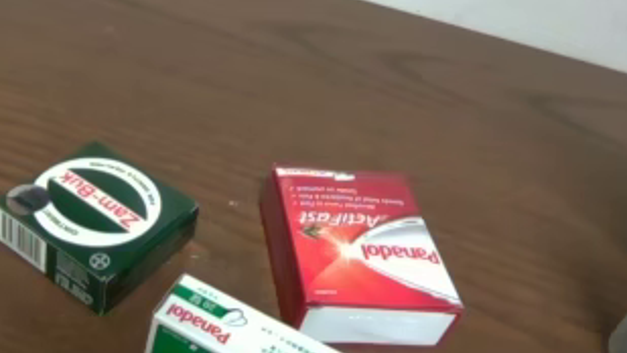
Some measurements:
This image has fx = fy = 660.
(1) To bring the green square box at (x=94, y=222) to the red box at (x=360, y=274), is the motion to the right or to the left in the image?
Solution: Right.
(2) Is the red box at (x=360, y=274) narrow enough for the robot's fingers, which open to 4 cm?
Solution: No.
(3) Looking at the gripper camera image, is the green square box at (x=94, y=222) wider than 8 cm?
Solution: No.
